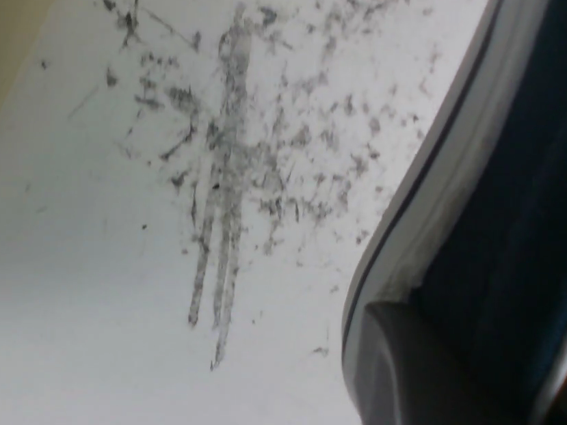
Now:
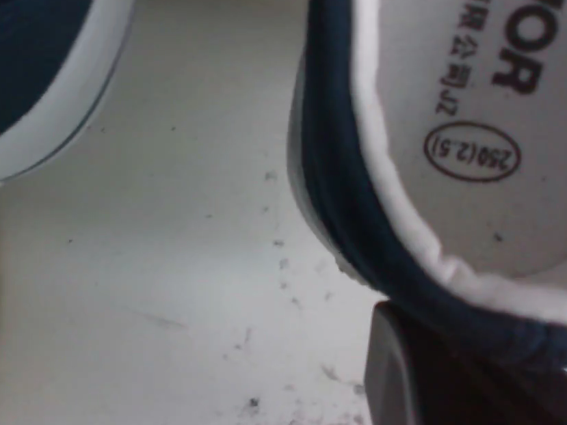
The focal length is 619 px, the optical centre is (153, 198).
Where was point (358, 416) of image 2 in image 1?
[401, 5]
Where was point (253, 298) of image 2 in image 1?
out of view
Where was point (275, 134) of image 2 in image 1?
out of view
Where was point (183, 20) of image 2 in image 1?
out of view
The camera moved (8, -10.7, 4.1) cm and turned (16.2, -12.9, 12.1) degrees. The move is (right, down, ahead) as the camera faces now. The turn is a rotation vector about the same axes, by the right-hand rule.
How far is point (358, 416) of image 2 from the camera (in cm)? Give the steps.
Match in image 1: (401, 5)
Lens distortion: small
Without the rotation = (401, 5) rotated by (-16.2, 12.9, -12.1) degrees = (527, 109)
Disparity in y = 109 − 416 = -307 px
Pixels from centre = 109 − 198 = -89 px
Depth = (focal length × move down − pixels from centre × move ahead) ÷ disparity = (619 × (-10.7) − (-89) × 4.1) ÷ (-307) = (-6623.3 − (-364.9)) ÷ (-307) = -6258.4 ÷ (-307) = 20.4 cm
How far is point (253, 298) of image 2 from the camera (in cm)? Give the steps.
Match in image 1: out of view, so can't triangulate
Depth by eye ≈ 21.4 cm
